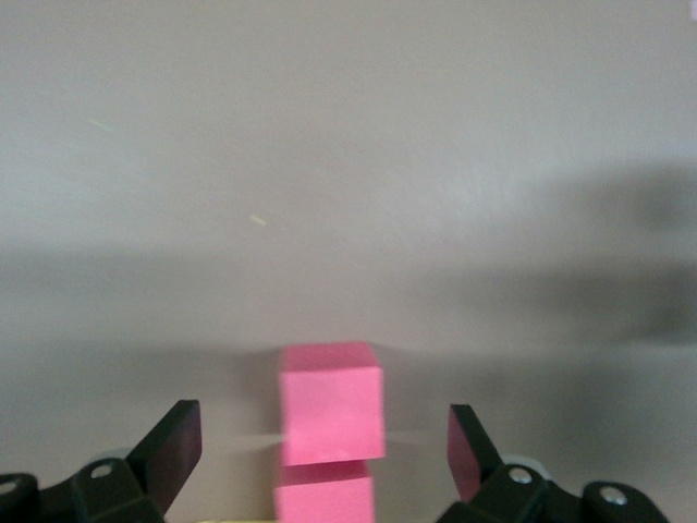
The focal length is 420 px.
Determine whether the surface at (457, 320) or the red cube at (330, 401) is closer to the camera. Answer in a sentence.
Between the surface at (457, 320) and the red cube at (330, 401), the lens is nearest to the red cube at (330, 401).
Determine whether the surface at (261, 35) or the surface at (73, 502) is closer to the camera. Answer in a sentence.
Between the surface at (261, 35) and the surface at (73, 502), the lens is nearest to the surface at (73, 502).
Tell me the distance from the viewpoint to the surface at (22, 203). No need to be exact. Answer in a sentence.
The surface at (22, 203) appears at a camera distance of 28 cm.
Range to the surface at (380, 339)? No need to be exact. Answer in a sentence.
The surface at (380, 339) is at a depth of 31 cm.
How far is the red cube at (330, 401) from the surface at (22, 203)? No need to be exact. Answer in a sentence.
Measured in 3D, the distance from the red cube at (330, 401) to the surface at (22, 203) is 24 cm.
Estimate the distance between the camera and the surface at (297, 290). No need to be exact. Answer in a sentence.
The camera's distance to the surface at (297, 290) comes out to 30 cm.
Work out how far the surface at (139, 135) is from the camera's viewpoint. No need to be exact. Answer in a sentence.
The depth of the surface at (139, 135) is 28 cm.
